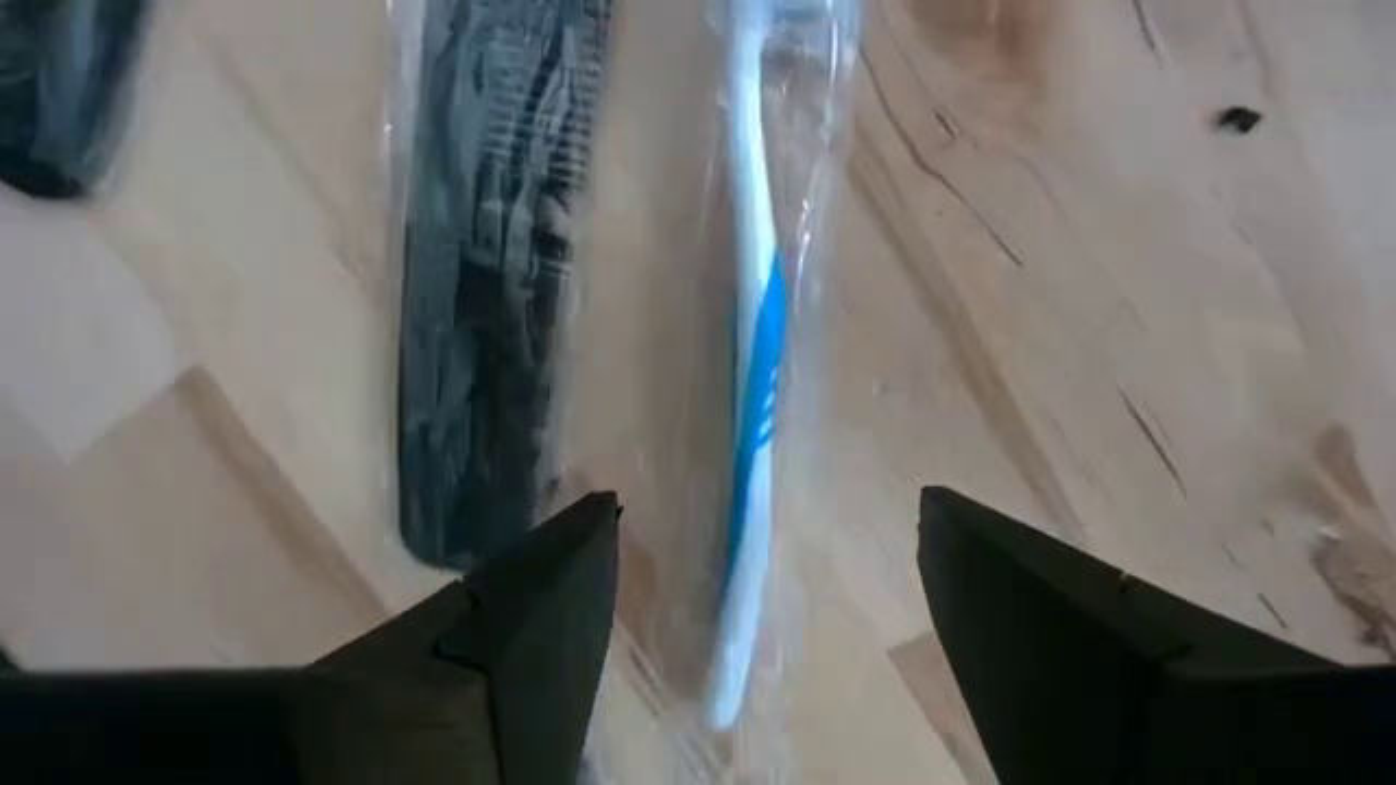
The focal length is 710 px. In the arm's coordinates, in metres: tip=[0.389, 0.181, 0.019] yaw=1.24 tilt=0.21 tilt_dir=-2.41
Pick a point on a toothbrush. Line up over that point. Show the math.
Toothbrush: at (757, 258)
Spot straight below the gripper: (791, 465)
Offset right in the image ≈ -0.005 m
Offset up in the image ≈ 0.037 m
Image right, in the arm's axes = (cos(yaw), sin(yaw)) = (cos(1.24), sin(1.24)) = (0.325, 0.946)
Image up, in the arm's axes = (-sin(yaw), cos(yaw)) = (-0.946, 0.325)
Move = offset right * image right + offset up * image up = -0.005 * (0.325, 0.946) + 0.037 * (-0.946, 0.325) = (-0.037, 0.007) m
New position = tip + move = (0.389, 0.181) + (-0.037, 0.007) = (0.352, 0.188) m
Distance to move = sqrt((-0.037)^2 + 0.007^2) = 0.038 m
Lined up before the move (within 0.02 m)? 0.038 >= 0.02, so no
